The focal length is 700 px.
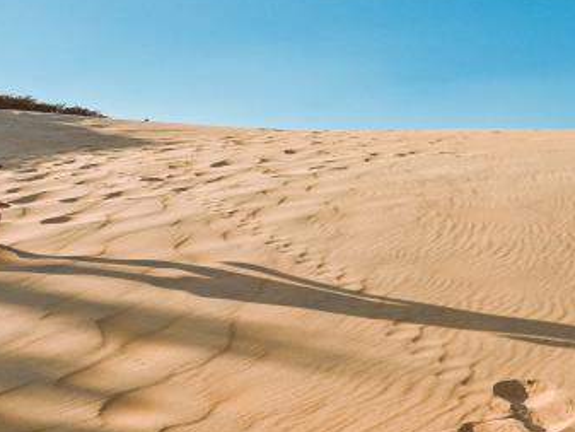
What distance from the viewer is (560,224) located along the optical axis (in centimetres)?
542

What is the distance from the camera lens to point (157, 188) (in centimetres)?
729

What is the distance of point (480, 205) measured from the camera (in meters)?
6.09

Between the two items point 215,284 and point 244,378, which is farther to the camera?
point 215,284

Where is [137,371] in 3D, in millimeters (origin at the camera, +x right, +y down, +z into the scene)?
(-666, 691, 3136)

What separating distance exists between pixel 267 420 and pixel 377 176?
5.05 metres

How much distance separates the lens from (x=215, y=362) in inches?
127

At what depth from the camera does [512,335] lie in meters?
3.41

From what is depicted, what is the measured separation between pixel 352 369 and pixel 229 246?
2194 millimetres

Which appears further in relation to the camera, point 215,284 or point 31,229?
point 31,229

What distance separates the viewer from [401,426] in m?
2.59

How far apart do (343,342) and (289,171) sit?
4.63 m

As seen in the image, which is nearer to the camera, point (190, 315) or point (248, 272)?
point (190, 315)

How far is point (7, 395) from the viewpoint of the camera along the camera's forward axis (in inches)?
115

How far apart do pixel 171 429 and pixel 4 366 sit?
106 cm

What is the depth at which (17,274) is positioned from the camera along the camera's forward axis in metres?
4.66

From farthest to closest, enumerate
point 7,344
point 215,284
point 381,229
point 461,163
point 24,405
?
point 461,163 → point 381,229 → point 215,284 → point 7,344 → point 24,405

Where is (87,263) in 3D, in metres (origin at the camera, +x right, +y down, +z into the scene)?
(-1.36, 0.33, 4.85)

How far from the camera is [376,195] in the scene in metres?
6.56

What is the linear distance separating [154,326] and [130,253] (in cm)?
149

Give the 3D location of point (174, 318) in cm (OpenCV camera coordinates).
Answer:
(-60, 55, 379)

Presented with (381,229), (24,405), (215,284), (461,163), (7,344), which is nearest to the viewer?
(24,405)

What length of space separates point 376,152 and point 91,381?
22.7ft
